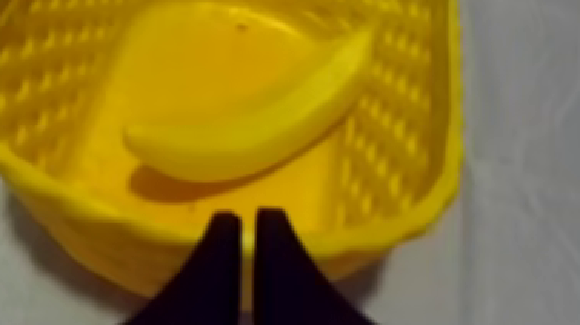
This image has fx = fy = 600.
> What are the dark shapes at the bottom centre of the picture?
The gripper's two fingers
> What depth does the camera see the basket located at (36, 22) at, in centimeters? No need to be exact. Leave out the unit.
23
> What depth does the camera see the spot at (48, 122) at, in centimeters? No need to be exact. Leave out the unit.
25
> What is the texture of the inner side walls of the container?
They have a bumpy, woven-looking pattern of small raised shapes.
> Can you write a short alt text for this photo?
A blurry view of a yellow banana lying in a yellow basket, with dark gripper fingers in front.
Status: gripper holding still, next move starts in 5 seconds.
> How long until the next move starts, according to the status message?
5 seconds
